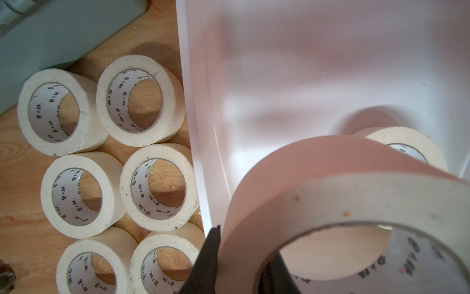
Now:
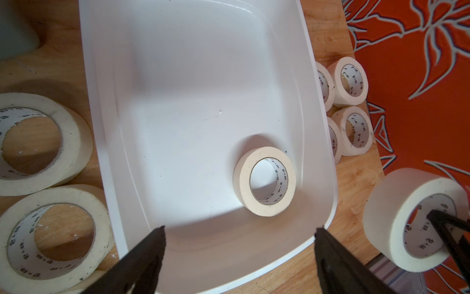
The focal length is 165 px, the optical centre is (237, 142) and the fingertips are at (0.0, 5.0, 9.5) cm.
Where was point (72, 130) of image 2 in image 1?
[169, 91]
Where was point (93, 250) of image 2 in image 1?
[184, 207]
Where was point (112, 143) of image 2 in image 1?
[201, 107]
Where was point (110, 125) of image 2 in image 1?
[199, 89]
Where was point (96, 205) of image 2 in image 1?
[186, 167]
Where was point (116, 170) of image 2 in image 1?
[203, 136]
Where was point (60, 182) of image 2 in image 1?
[161, 140]
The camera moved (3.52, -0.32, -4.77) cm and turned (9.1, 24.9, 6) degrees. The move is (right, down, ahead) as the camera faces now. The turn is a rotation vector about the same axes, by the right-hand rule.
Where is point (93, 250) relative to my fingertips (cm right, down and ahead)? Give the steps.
Same point in image 1: (184, 207)
Lens distortion: small
Corrected for the turn = (184, 207) rotated by (-9.1, -24.9, -6) degrees = (86, 278)
Disparity in y = 278 - 250 = 28 px
Pixels from centre = 278 - 142 = 136 px
Depth = (focal length × move down - pixels from centre × move ahead) / disparity = (165 × (-0.32) - 136 × (-4.77)) / 28 = (-52.8 - (-648.72)) / 28 = 595.92 / 28 = 21.3 cm
Right of the camera ≈ -18.7 cm
Down from the camera ≈ 13.1 cm
From the fingertips = (right, down, depth) - fingertips = (-18.7, 13.1, 21.3) - (0.0, 5.0, 9.5) = (-18.7, 8.1, 11.8) cm
Is that point where the fingertips would close? no
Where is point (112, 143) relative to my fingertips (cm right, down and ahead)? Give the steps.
Same point in image 1: (201, 107)
Lens distortion: small
Corrected for the turn = (201, 107) rotated by (-9.1, -24.9, -6) degrees = (111, 138)
Disparity in y = 138 - 143 = -5 px, too small to triangulate
Depth by eye ≈ 19.1 cm
Right of the camera = (x - centre x) × depth / focal length = (112 - 237) × 19.1 / 165 = -14.5 cm
Down from the camera = (y - centre y) × depth / focal length = (143 - 142) × 19.1 / 165 = 0.1 cm
From the fingertips = (right, down, depth) - fingertips = (-14.5, 0.1, 19.1) - (0.0, 5.0, 9.5) = (-14.5, -4.9, 9.6) cm
Is that point where the fingertips would close? no
